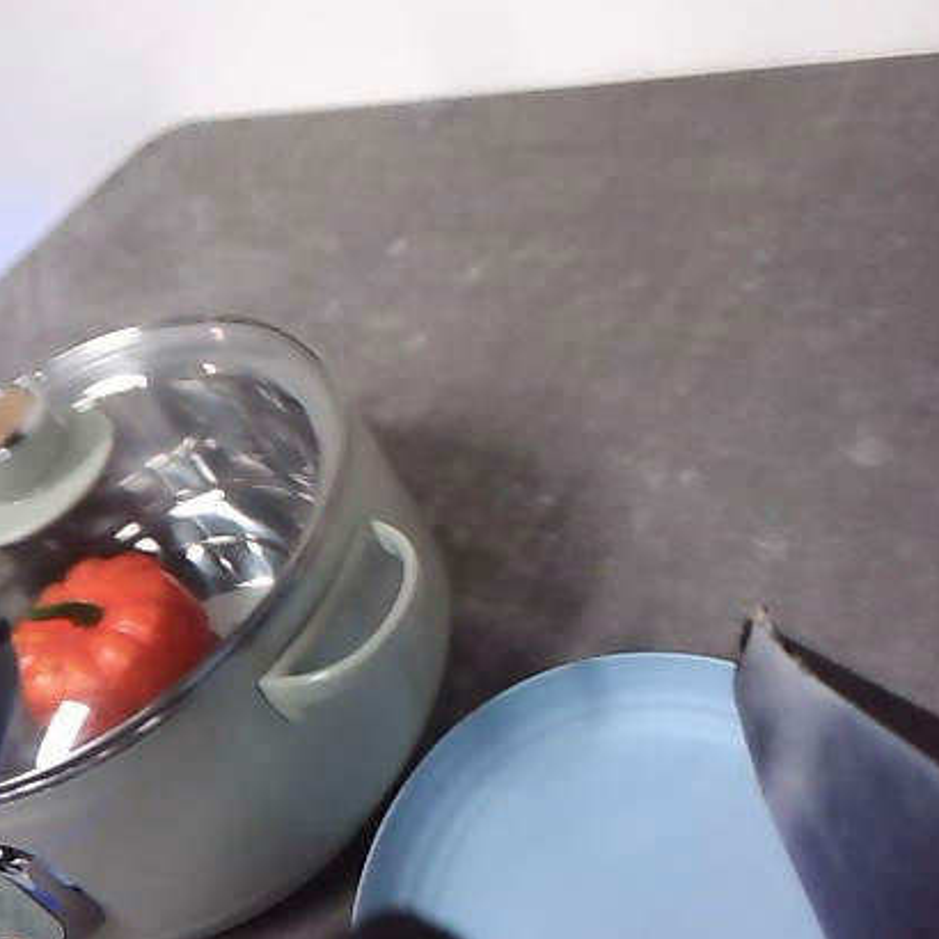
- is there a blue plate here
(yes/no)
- yes
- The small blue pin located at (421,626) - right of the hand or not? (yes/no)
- No small blue pin in view, so I can't say.
